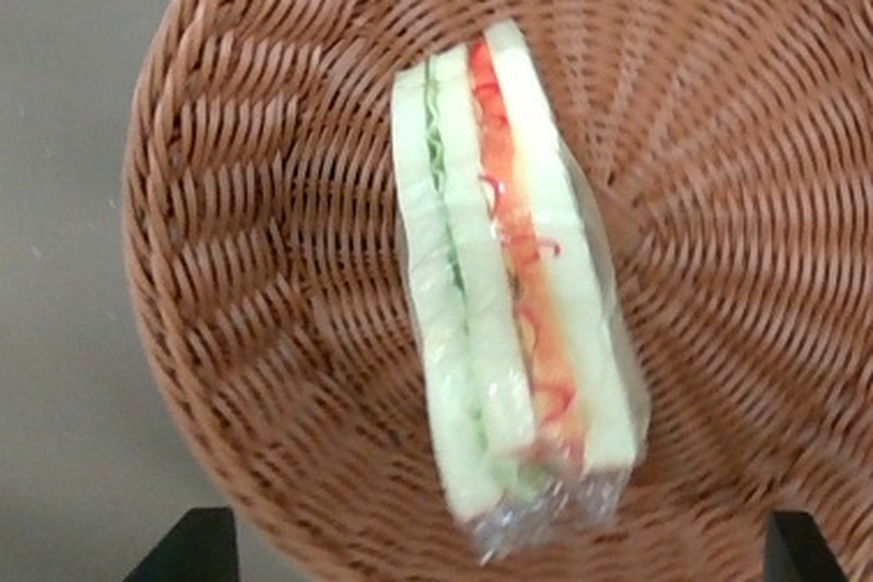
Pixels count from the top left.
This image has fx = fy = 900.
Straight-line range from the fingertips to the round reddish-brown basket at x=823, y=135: 7.6 inches.
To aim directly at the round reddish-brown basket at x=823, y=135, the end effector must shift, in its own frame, up.
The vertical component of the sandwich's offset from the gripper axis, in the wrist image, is 1.1 inches up.
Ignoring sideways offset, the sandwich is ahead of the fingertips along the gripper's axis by 3.0 inches.
